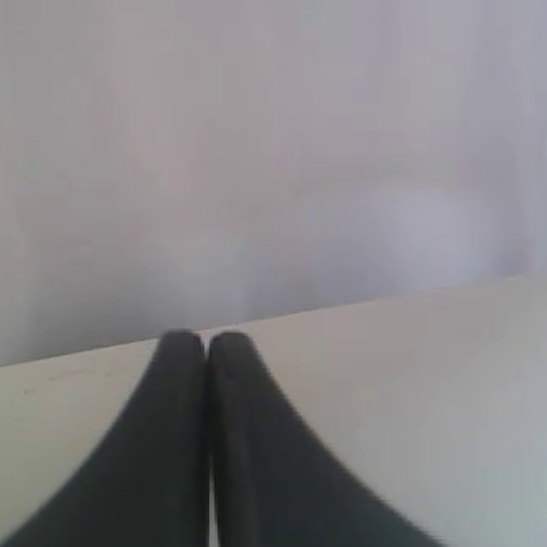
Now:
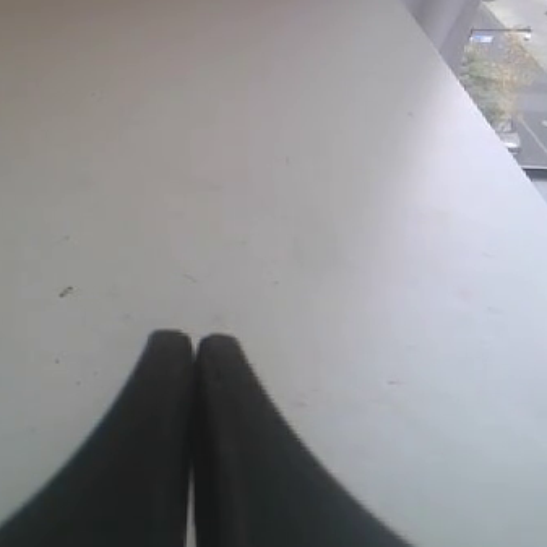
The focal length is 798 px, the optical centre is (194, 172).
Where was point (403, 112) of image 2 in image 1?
out of view
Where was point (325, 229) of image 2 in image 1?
out of view
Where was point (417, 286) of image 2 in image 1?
out of view
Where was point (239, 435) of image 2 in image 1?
on the gripper
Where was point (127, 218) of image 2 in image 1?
out of view
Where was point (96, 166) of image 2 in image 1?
out of view
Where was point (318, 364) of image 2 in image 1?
out of view
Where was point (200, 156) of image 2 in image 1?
out of view
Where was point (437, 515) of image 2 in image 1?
out of view
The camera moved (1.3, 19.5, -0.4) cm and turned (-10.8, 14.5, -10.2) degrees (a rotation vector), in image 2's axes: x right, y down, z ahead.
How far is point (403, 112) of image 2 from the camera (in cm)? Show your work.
Match in image 1: out of view, so can't triangulate
Estimated depth ≈ 50.3 cm
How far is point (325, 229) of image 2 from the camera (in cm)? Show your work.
Match in image 1: out of view, so can't triangulate
Estimated depth ≈ 39.8 cm
